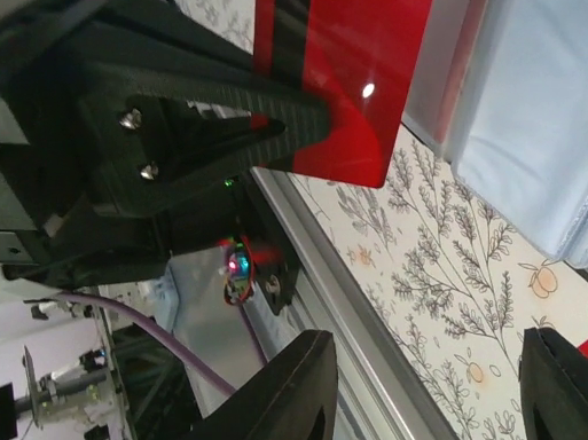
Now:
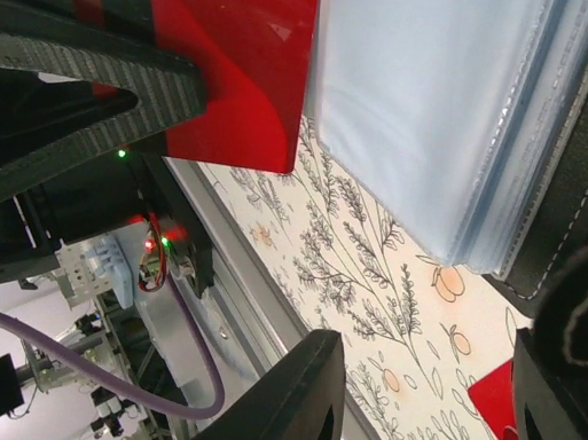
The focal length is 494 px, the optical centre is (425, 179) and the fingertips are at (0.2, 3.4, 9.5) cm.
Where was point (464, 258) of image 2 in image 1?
[568, 255]
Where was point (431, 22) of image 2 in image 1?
[565, 102]
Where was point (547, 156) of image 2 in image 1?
out of view
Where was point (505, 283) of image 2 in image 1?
out of view
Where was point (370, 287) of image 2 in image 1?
[470, 292]
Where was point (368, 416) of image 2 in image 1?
[444, 410]
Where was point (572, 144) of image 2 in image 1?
out of view
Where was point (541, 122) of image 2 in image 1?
out of view
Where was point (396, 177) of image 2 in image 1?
[520, 198]
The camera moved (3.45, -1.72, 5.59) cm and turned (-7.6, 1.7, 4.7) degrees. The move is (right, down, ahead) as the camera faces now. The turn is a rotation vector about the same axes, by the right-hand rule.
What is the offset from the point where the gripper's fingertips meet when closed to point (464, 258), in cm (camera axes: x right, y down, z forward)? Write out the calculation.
In image 1: (568, 255)
Lens distortion: small
With the camera's turn undone = (568, 255) rotated by (7.6, -1.7, -4.7) degrees = (554, 177)
Shift in x = 554 - 464 = 90 px
Pixels from centre = 554 - 425 = 129 px
Depth = (focal length × move right - pixels from centre × move ahead) / shift = (494 × 3.45 - 129 × 5.59) / 90 = (1704.3 - 721.11) / 90 = 983.19 / 90 = 10.9 cm
Right of the camera = (x - centre x) × depth / focal length = (464 - 425) × 10.9 / 494 = 0.9 cm
Down from the camera = (y - centre y) × depth / focal length = (258 - 179) × 10.9 / 494 = 1.7 cm
Offset = (right, down, depth) - fingertips = (0.9, 1.7, 10.9) - (0.2, 3.4, 9.5) = (0.7, -1.7, 1.4) cm
Is that point where the fingertips would close? no
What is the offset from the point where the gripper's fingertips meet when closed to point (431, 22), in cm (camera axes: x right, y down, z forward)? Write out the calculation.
In image 1: (565, 102)
Lens distortion: small
With the camera's turn undone = (565, 102) rotated by (7.6, -1.7, -4.7) degrees = (544, 23)
Shift in x = 544 - 431 = 113 px
Pixels from centre = 544 - 425 = 119 px
Depth = (focal length × move right - pixels from centre × move ahead) / shift = (494 × 3.45 - 119 × 5.59) / 113 = (1704.3 - 665.21) / 113 = 1039.09 / 113 = 9.2 cm
Right of the camera = (x - centre x) × depth / focal length = (431 - 425) × 9.2 / 494 = 0.1 cm
Down from the camera = (y - centre y) × depth / focal length = (22 - 179) × 9.2 / 494 = -2.9 cm
Offset = (right, down, depth) - fingertips = (0.1, -2.9, 9.2) - (0.2, 3.4, 9.5) = (-0.1, -6.3, -0.3) cm
Is that point where the fingertips would close? no
